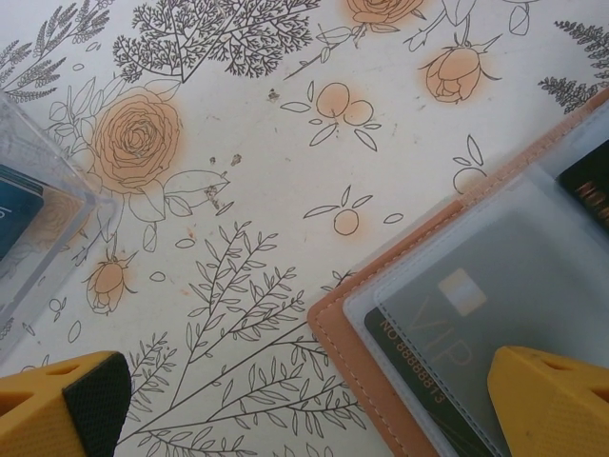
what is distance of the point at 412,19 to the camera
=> 0.124 m.
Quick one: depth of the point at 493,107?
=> 0.114 m.
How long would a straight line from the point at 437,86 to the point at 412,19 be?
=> 0.026 m.
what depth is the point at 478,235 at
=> 0.103 m.
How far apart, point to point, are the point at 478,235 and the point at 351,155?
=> 0.046 m.
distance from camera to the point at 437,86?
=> 0.119 m.
